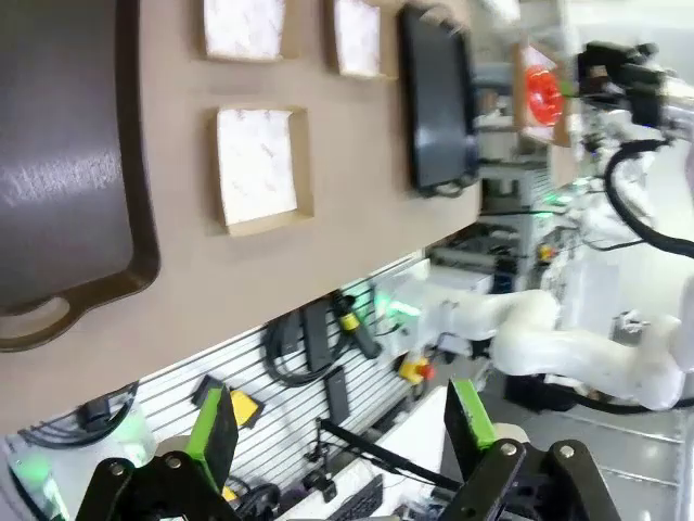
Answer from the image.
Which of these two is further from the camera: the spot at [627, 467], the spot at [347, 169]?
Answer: The spot at [627, 467]
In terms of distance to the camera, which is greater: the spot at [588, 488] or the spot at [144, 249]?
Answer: The spot at [144, 249]
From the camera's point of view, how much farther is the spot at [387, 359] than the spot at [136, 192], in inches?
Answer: Around 26.6 inches
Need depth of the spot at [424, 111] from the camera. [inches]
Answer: Around 27.8 inches
